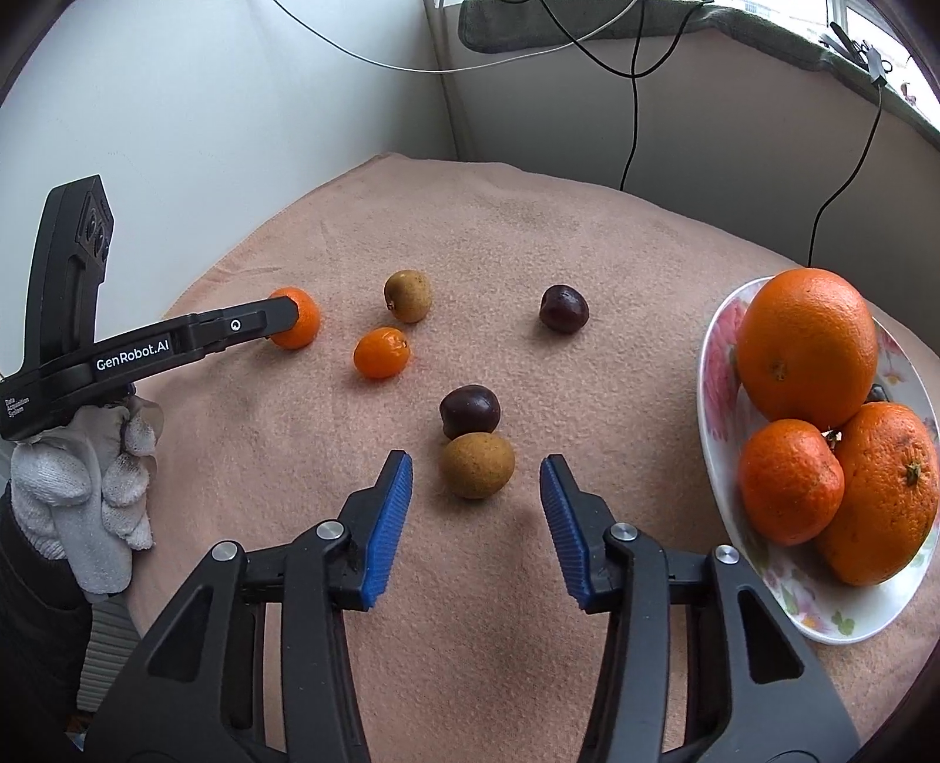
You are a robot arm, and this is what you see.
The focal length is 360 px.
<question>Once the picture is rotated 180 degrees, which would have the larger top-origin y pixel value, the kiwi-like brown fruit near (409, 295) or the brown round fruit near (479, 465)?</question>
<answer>the kiwi-like brown fruit</answer>
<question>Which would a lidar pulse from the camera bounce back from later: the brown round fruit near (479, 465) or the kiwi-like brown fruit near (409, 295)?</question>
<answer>the kiwi-like brown fruit</answer>
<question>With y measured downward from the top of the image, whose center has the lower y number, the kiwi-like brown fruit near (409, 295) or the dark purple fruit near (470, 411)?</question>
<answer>the kiwi-like brown fruit</answer>
